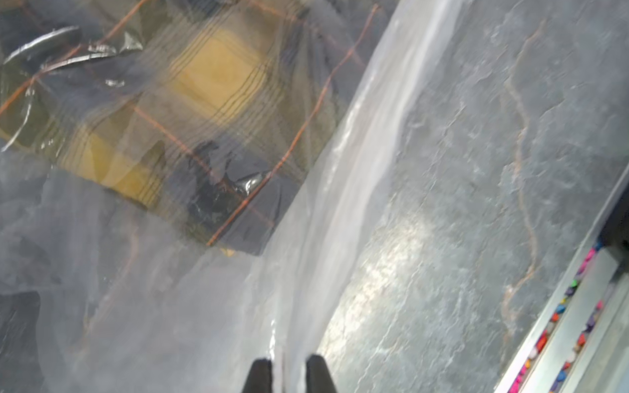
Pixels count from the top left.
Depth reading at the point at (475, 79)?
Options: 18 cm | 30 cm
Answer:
30 cm
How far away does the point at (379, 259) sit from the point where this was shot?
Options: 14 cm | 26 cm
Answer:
26 cm
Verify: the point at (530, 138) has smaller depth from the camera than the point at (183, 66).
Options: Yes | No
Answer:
No
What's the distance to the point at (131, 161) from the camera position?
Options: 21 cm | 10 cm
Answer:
21 cm
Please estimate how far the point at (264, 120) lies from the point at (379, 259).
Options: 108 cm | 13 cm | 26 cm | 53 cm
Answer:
13 cm
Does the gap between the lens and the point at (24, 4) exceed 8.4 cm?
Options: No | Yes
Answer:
Yes
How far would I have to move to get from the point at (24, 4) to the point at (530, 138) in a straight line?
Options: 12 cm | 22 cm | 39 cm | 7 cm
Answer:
39 cm
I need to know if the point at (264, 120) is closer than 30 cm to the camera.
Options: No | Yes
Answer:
Yes
